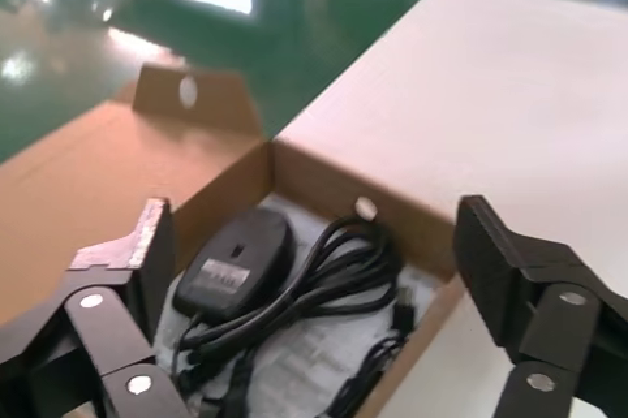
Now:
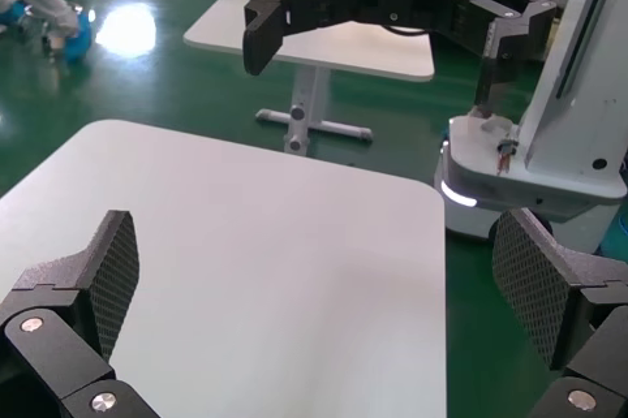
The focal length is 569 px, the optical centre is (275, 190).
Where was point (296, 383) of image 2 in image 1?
out of view
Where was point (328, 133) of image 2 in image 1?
out of view
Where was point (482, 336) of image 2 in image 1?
out of view
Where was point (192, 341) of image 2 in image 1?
out of view
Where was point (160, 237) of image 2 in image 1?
[576, 130]
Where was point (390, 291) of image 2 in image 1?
out of view
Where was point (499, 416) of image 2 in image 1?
out of view
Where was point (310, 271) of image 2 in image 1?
out of view
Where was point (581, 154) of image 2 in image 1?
out of view
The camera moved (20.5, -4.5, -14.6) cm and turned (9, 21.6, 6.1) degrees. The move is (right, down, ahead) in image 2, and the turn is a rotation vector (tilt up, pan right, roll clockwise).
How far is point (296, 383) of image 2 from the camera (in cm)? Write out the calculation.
Same point in image 1: out of view, so can't triangulate
Depth by eye ≈ 54.9 cm
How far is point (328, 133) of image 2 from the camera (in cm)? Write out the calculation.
Same point in image 1: out of view, so can't triangulate
Depth by eye ≈ 258.6 cm
